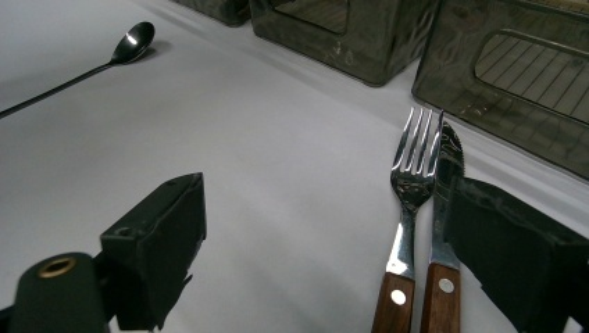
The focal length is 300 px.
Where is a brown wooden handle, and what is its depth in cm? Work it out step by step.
Pixel: (391, 317)
Endpoints: (378, 301), (411, 308)
Size in pixels = sqrt((411 - 378)^2 + (308 - 301)^2) = 34 px
Physical size ≈ 1.3 cm
Depth = focal length * physical size / size in pixels = 300 * 1.3 / 34 = 11.5 cm
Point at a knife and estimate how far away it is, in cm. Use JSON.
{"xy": [441, 315], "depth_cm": 11.9}
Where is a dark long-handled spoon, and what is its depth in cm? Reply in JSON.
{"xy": [134, 45], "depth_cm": 27.2}
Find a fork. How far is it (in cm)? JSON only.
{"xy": [411, 178], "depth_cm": 17.1}
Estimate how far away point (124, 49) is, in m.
0.272
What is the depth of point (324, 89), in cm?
23.3
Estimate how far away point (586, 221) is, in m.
0.151
